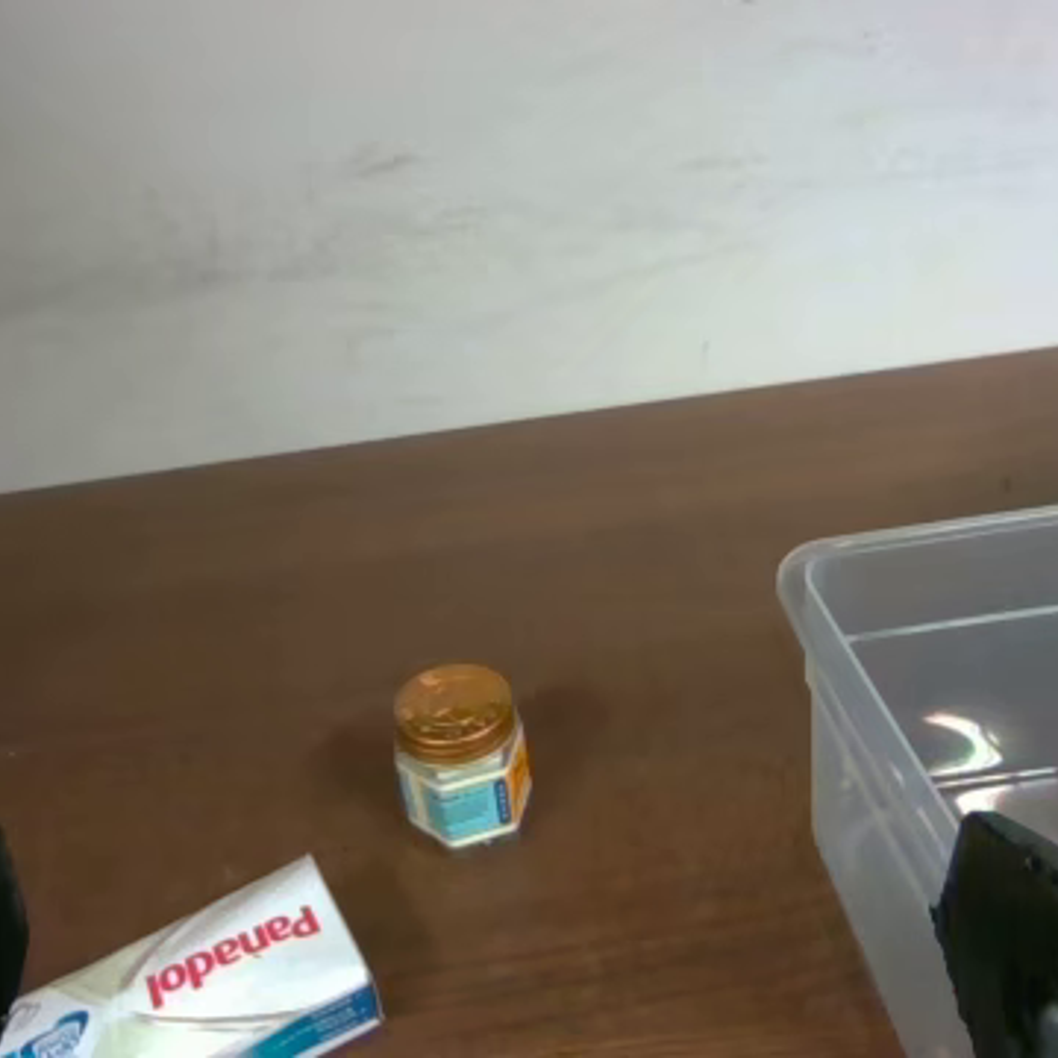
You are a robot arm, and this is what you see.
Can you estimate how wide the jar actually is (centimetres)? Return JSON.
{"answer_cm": 4.1}
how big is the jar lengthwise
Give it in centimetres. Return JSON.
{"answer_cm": 6.0}
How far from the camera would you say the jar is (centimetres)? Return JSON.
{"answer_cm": 30.8}
